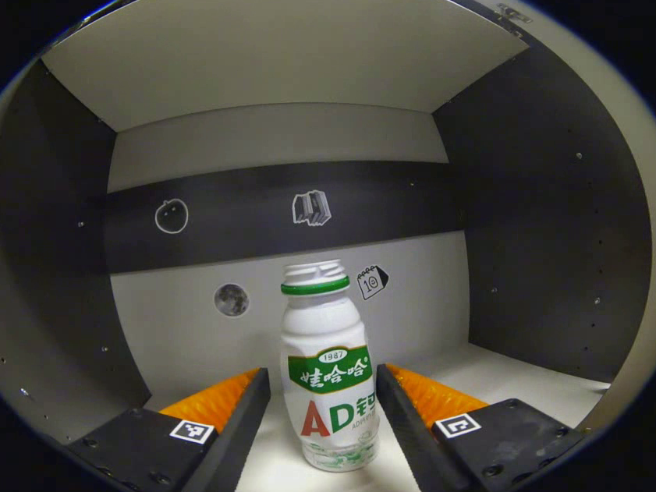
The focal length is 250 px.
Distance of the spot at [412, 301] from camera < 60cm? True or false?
true
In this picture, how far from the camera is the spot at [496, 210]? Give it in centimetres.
That's 26.5cm.
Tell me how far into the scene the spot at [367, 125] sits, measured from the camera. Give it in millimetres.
Approximately 309mm.
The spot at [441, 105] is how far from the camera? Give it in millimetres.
Around 310mm.
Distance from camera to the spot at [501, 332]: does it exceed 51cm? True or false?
false
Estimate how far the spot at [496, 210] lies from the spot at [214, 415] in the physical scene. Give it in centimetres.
Just about 35.5cm.
